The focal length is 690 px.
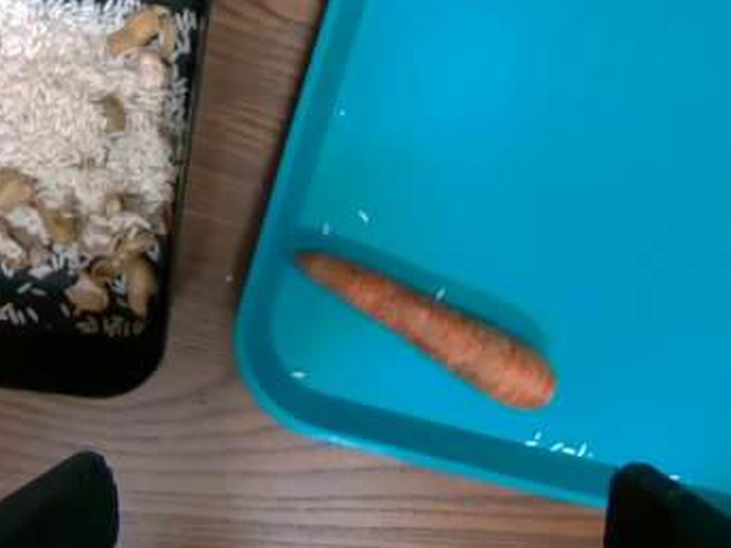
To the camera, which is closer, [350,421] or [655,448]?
[350,421]

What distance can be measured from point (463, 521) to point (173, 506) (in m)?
0.14

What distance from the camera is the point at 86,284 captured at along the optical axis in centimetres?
28.1

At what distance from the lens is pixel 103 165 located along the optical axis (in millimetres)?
261

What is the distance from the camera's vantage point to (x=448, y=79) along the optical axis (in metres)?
0.28

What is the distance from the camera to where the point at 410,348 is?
0.31 m

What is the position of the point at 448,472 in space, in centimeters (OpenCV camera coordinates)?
(3.7, 8.8, 31.0)

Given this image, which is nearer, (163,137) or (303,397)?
(163,137)

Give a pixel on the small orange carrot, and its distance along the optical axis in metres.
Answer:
(425, 333), 0.285 metres

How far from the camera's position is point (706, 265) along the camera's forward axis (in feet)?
1.03

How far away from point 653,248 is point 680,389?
71 mm

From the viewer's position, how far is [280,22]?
0.888 ft

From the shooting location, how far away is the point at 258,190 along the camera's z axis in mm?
286

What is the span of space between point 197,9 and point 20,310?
0.14 meters

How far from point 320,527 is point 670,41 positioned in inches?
10.46

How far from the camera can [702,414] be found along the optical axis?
332mm

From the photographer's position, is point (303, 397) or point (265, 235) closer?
point (265, 235)

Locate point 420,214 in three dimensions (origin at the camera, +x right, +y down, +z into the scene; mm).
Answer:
(23, -25, 293)
